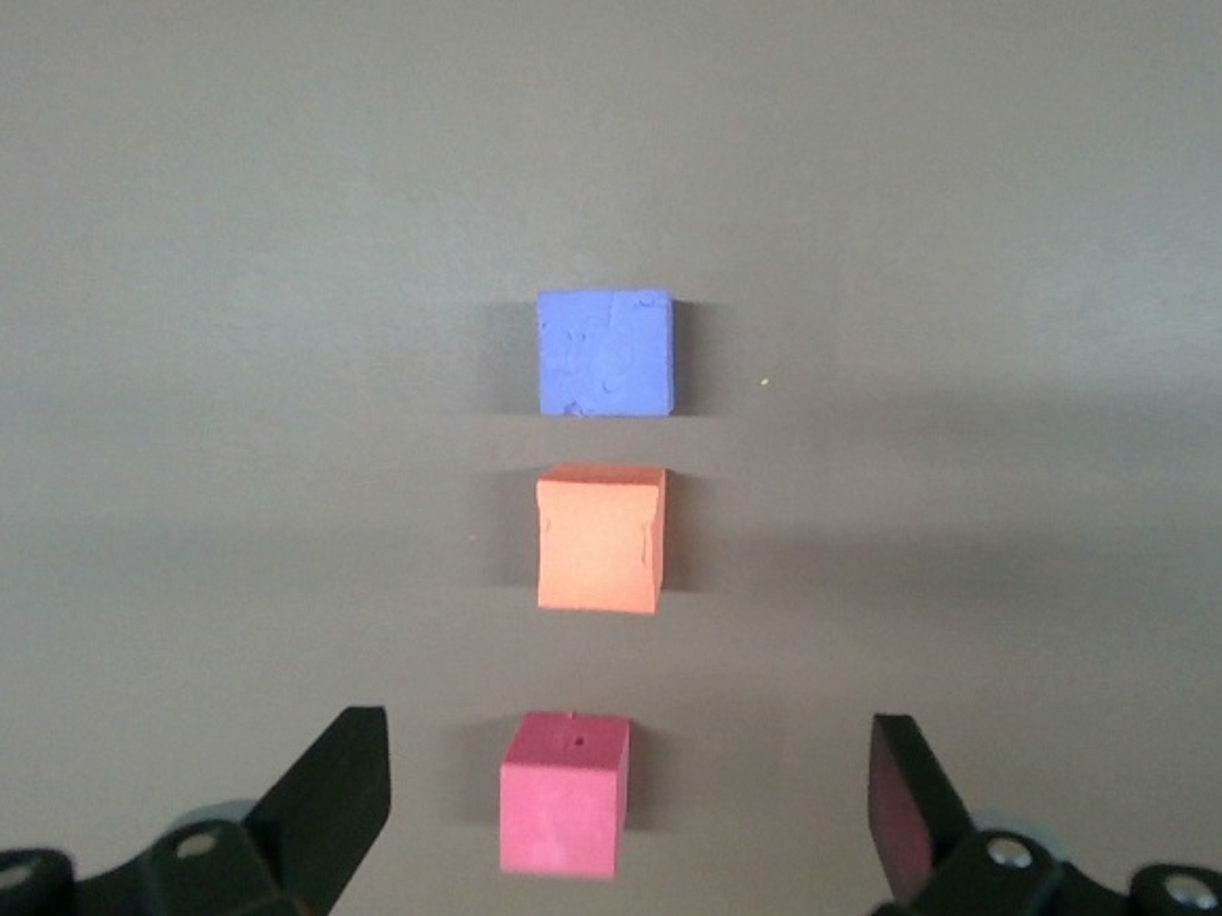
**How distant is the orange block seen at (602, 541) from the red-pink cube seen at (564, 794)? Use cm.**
13.5 centimetres

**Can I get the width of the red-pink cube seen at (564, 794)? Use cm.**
6.5 centimetres

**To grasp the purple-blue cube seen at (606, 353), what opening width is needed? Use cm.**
6.3 centimetres

